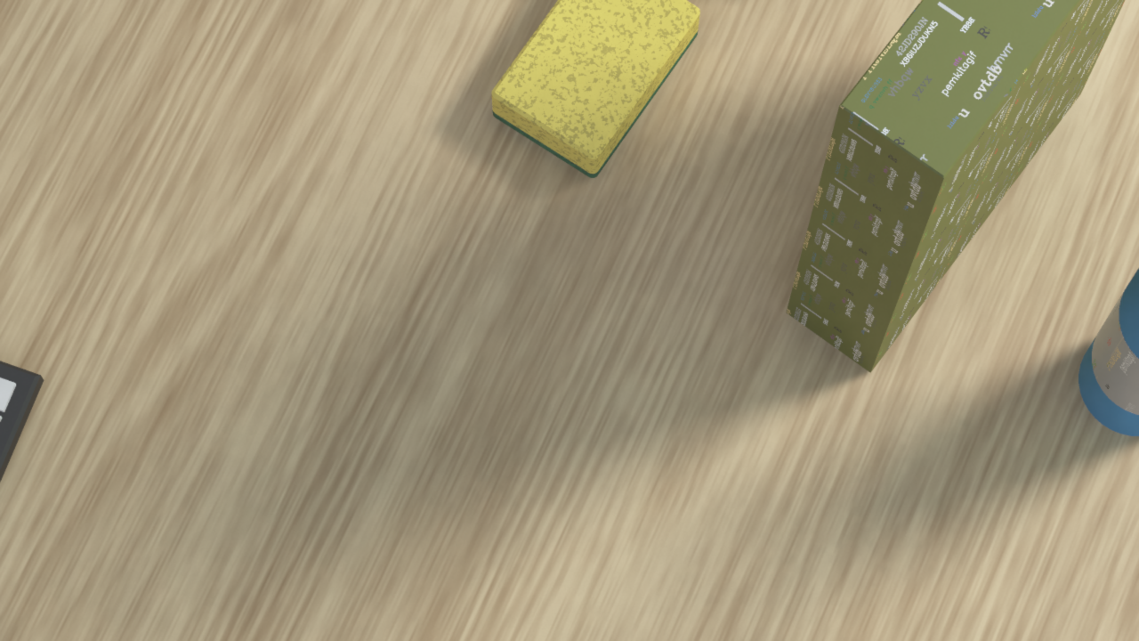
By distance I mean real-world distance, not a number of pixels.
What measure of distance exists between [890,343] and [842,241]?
0.145 metres

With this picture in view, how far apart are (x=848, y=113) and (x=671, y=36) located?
31.5 cm

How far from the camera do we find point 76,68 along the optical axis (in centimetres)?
157.5

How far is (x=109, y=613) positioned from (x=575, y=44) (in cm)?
38.8

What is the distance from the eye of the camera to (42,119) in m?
1.566

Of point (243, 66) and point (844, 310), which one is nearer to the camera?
point (844, 310)

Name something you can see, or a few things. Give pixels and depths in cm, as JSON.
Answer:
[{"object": "sponge", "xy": [593, 74], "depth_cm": 154.0}]

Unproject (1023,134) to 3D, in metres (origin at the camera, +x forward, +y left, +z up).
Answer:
(1.430, -0.225, 0.092)

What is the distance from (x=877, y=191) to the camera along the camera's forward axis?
129.9cm

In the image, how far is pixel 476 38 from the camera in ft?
5.187

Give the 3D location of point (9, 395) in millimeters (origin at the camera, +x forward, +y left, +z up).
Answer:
(1503, 292, -39)

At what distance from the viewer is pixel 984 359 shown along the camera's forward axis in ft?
5.016

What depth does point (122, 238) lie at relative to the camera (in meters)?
1.547

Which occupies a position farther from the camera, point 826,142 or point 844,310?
point 826,142

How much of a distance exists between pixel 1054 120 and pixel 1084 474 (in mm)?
188

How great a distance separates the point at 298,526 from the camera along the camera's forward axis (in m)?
1.501

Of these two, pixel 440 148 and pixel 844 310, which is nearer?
pixel 844 310

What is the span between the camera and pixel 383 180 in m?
1.557
